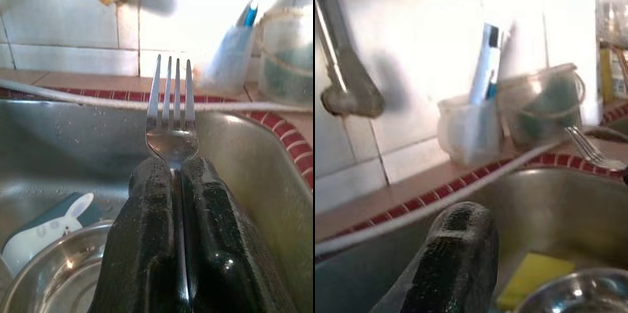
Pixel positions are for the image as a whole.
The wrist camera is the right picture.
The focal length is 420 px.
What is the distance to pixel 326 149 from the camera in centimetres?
46.4

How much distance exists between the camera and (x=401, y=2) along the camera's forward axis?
1.617ft

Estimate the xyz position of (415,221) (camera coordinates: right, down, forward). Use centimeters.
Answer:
(-5.6, 6.7, 43.6)

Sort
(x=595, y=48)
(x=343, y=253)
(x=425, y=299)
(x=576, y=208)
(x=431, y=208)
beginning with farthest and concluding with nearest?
(x=595, y=48), (x=576, y=208), (x=431, y=208), (x=343, y=253), (x=425, y=299)

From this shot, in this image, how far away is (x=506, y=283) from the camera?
50.0 cm

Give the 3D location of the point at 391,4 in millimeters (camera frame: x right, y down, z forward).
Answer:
(-84, -164, 487)

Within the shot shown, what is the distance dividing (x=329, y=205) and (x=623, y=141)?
437 millimetres

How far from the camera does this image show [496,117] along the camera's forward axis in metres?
0.525

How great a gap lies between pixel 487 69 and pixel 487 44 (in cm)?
2.9

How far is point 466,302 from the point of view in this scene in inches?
2.62

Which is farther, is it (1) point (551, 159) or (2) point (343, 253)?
(1) point (551, 159)

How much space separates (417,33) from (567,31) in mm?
202

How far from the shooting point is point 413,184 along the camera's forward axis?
50.4 centimetres

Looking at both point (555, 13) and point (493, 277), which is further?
point (555, 13)

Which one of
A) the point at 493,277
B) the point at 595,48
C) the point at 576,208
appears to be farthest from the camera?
the point at 595,48

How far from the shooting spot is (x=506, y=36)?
49.4cm

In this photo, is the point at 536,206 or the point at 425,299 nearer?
the point at 425,299

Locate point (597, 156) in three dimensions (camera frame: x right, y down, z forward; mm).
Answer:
(154, -1, 497)

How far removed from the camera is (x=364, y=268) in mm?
407

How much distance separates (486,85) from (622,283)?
27.1 cm

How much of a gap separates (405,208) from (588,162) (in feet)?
0.707

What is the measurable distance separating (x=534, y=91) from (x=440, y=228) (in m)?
0.438

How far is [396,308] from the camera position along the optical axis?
0.065 metres
